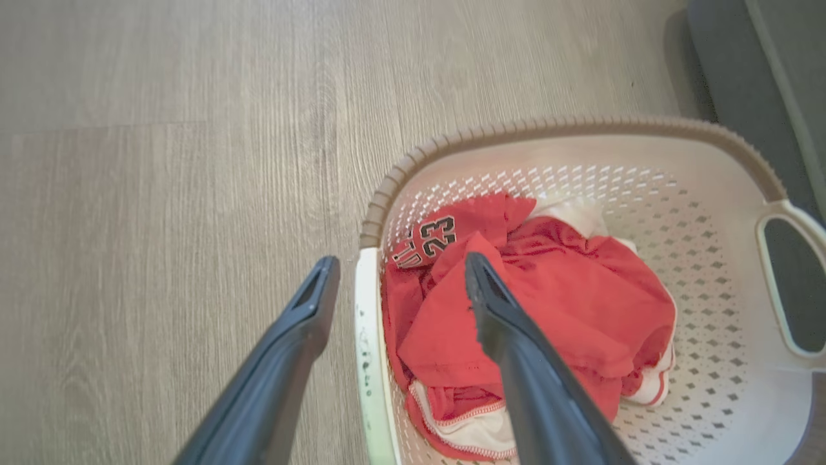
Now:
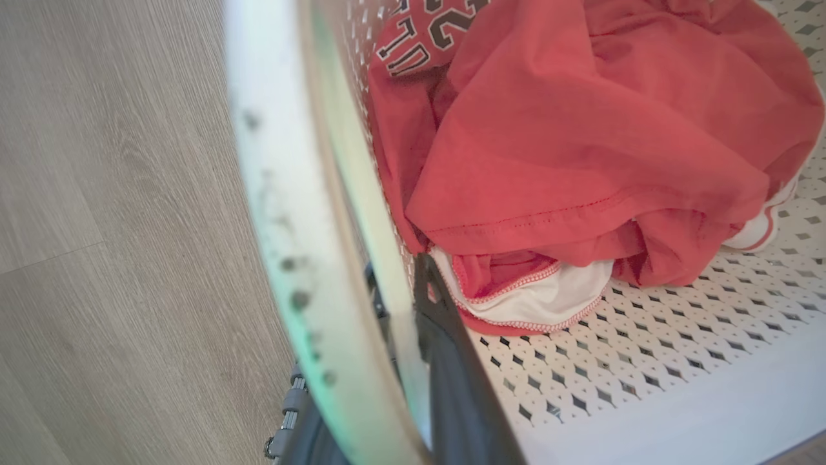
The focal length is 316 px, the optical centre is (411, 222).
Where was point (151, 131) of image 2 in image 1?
[113, 359]
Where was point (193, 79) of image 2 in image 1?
[189, 301]
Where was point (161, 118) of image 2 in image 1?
[131, 345]
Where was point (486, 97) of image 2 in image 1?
moved
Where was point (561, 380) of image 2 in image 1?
out of view
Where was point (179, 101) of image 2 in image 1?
[161, 326]
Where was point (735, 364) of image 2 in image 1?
out of view
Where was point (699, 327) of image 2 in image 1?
out of view
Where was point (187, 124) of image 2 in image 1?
[161, 358]
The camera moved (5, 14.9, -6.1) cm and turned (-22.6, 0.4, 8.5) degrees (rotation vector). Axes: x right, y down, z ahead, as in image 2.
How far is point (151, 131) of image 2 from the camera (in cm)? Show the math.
In image 1: (113, 359)
Lens distortion: too large to triangulate
Depth by eye ≈ 35.0 cm
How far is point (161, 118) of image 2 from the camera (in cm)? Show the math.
In image 1: (131, 345)
Lens distortion: too large to triangulate
Depth by eye ≈ 34.9 cm
